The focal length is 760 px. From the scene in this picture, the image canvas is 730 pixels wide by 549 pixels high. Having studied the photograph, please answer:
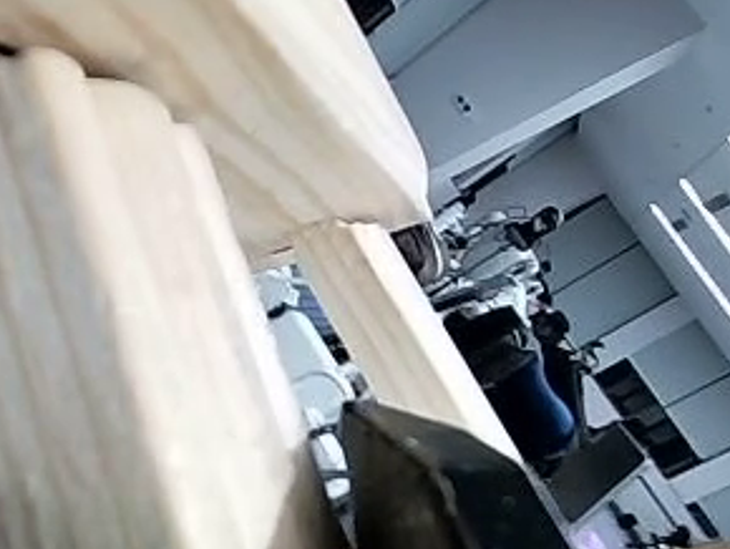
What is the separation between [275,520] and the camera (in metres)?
0.070

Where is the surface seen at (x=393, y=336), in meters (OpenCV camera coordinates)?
(0.006, 0.014, 0.178)

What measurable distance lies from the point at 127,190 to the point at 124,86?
0.015 meters

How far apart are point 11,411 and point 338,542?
0.125 feet

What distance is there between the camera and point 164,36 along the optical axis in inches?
3.00

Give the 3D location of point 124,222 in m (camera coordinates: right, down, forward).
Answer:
(-0.022, -0.005, 0.068)

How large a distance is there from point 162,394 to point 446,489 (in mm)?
26

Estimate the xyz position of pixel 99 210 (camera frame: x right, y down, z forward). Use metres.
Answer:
(-0.023, -0.006, 0.066)

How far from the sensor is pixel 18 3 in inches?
2.49

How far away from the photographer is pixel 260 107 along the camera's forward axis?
10.4 centimetres

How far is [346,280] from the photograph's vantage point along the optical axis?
0.603 feet

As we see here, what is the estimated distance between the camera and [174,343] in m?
0.068

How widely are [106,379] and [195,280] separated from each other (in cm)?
1.8

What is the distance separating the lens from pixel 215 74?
0.292 ft

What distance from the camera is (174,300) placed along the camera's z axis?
0.235ft

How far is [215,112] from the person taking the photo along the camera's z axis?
99mm
